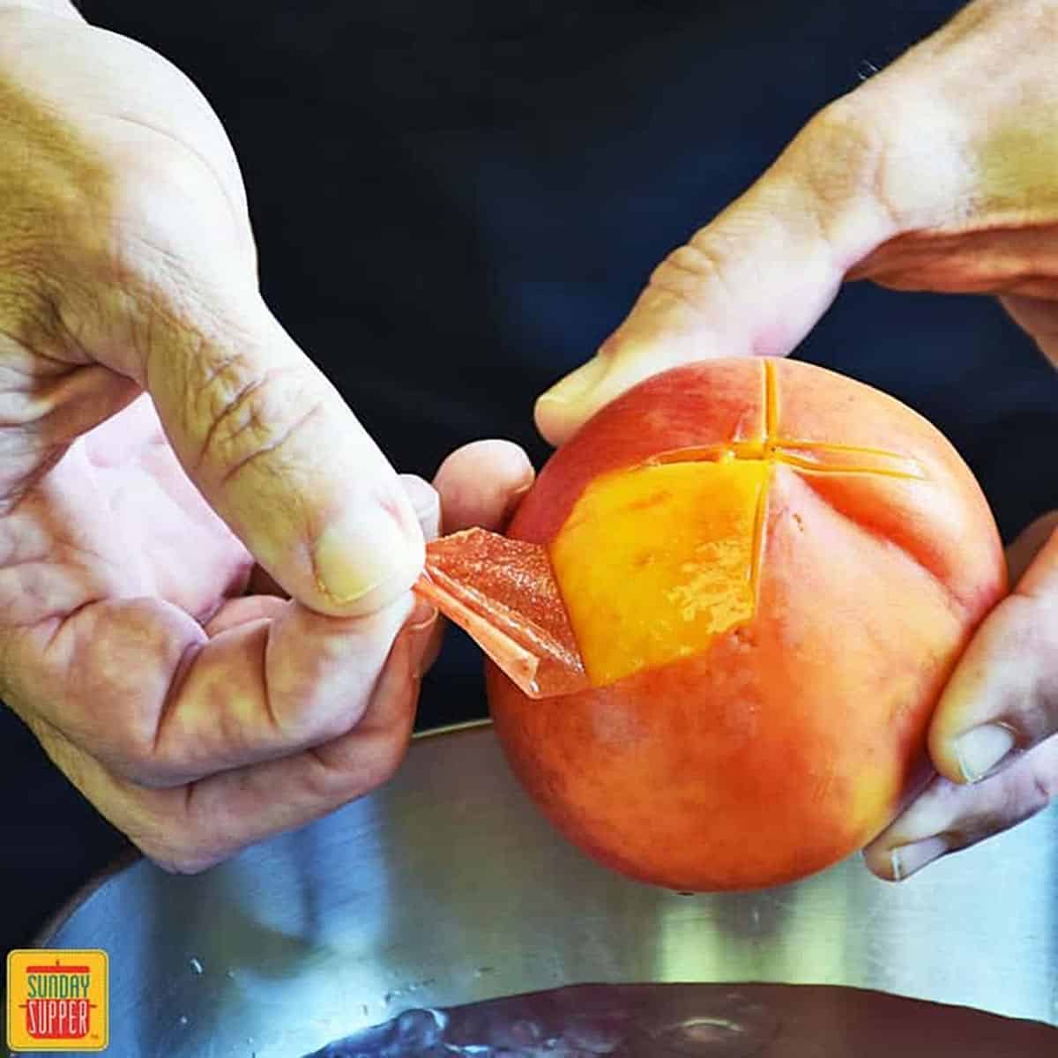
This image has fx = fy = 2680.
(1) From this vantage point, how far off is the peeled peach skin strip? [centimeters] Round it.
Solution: 38cm
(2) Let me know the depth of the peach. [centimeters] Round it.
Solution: 37cm
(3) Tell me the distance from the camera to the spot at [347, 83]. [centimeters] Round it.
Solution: 55cm
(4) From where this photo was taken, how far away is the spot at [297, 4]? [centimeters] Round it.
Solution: 55cm
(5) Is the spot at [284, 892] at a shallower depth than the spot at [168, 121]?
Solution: no
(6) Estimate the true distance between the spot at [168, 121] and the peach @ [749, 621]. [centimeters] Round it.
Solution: 12cm
